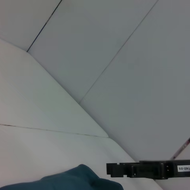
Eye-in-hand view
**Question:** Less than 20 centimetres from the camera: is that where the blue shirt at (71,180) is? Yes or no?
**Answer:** no

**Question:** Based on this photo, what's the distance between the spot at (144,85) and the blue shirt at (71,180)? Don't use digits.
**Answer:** fifty-two centimetres

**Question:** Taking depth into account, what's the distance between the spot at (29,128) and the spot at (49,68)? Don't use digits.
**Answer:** fifty-nine centimetres

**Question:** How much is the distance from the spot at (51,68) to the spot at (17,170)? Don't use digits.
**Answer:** seventy-three centimetres

